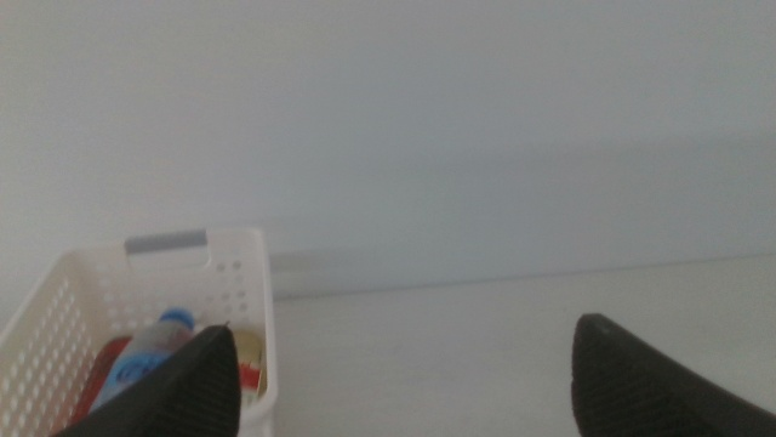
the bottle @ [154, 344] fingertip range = 418 millimeters
